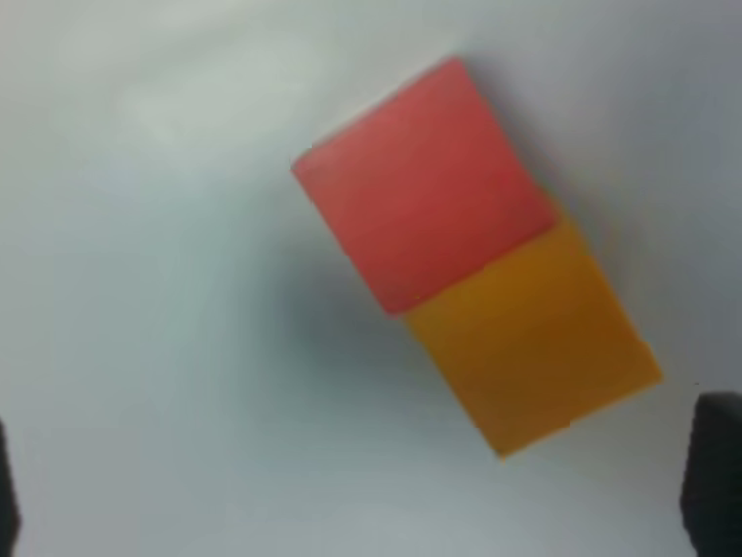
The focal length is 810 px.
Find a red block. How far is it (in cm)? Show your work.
Position in the image: (424, 193)
Opposite edges: (341, 244), (506, 138)
Apparent size = √((506 - 341)² + (244 - 138)²) = 196 px
True size ≈ 3.9 cm
Distance = focal length · true size / apparent size = 810 · 3.9 / 196 = 16.1 cm
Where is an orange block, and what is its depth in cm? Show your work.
Position in the image: (531, 341)
Opposite edges: (457, 395), (613, 296)
Apparent size = √((613 - 457)² + (395 - 296)²) = 185 px
True size ≈ 3.8 cm
Distance = focal length · true size / apparent size = 810 · 3.8 / 185 = 16.6 cm
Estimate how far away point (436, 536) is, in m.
0.222
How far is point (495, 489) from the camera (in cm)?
21.9
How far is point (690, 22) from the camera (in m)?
0.190
